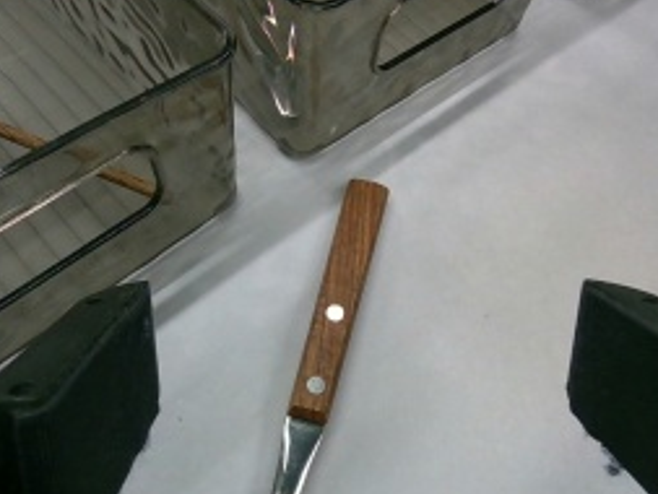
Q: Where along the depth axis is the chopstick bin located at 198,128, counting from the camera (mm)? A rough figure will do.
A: ~173 millimeters
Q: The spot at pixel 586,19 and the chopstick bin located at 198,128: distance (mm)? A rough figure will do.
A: ~235 millimeters
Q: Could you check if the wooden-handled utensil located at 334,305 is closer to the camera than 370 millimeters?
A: yes
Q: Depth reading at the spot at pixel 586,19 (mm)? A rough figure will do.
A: ~305 millimeters
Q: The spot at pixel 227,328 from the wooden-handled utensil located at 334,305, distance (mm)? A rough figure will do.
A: ~39 millimeters
